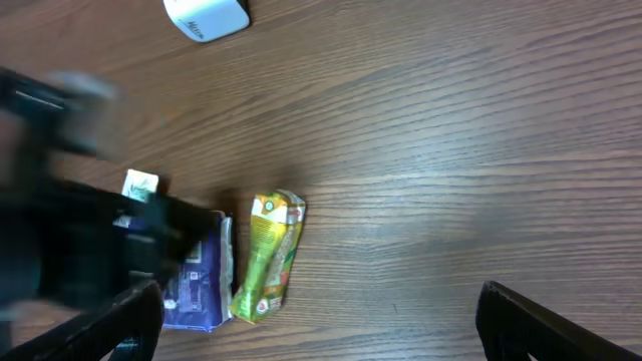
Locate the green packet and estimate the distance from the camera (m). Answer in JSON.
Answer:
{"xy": [268, 255], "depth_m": 0.338}

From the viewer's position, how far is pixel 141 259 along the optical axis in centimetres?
19.1

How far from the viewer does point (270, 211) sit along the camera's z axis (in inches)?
13.18

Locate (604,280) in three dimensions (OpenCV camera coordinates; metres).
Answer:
(0.259, 0.092, 0.292)

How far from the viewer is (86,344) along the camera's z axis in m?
0.07

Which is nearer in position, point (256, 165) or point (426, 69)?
point (426, 69)

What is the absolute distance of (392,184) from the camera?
356 mm

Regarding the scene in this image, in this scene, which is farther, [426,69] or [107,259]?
[426,69]

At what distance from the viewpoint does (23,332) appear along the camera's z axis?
1.724 feet

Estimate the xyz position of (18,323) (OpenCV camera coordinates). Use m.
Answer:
(-0.493, 0.237, 0.531)

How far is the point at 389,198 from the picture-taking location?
356 millimetres

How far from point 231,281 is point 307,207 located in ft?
0.43

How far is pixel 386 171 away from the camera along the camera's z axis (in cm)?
35.9

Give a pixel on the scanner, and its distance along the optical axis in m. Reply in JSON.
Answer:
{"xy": [205, 15], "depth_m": 0.395}

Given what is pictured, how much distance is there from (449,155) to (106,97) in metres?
0.50

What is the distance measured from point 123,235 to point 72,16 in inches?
21.72

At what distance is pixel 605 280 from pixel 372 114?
269 millimetres

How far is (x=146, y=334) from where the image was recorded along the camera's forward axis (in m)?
0.09

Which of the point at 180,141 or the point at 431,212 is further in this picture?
the point at 180,141
